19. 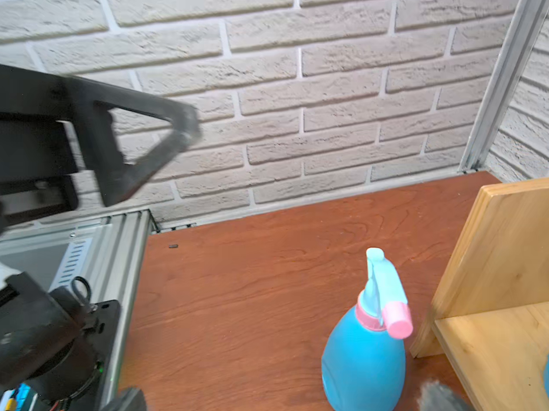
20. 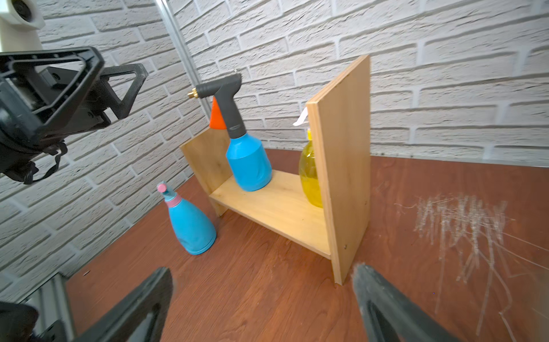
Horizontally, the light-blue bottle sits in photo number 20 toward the left.
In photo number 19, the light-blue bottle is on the right.
